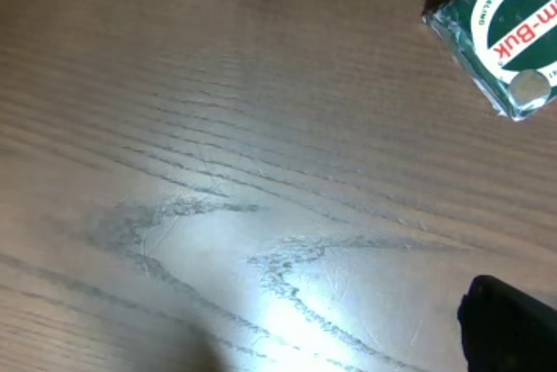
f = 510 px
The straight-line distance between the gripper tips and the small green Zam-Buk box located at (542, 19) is 202 millimeters.
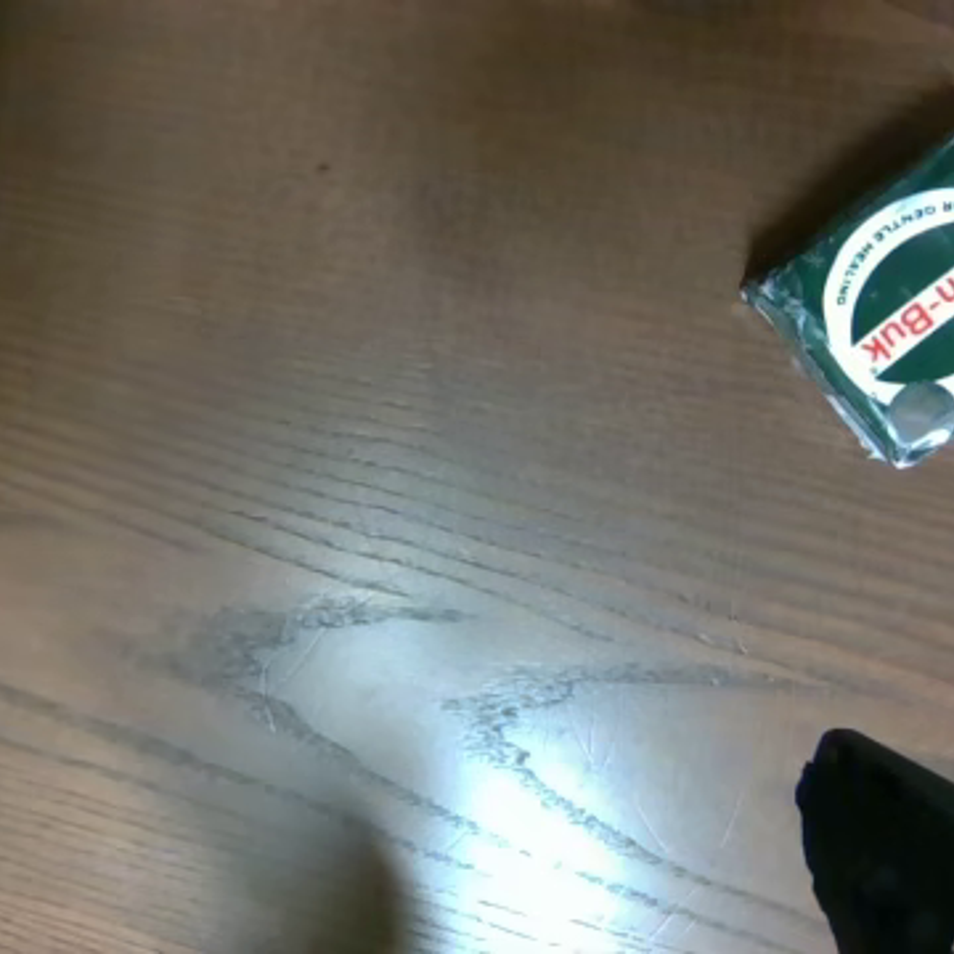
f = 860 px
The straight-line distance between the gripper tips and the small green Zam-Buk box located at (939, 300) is 201 millimeters.
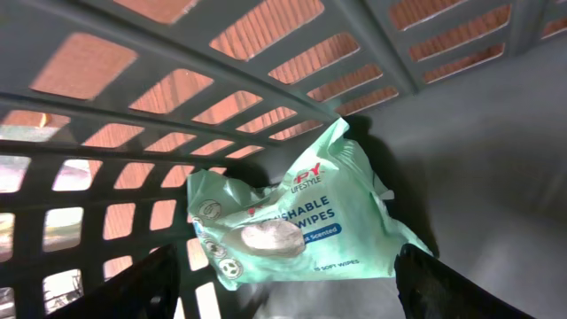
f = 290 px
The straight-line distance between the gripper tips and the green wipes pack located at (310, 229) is 32 millimeters.
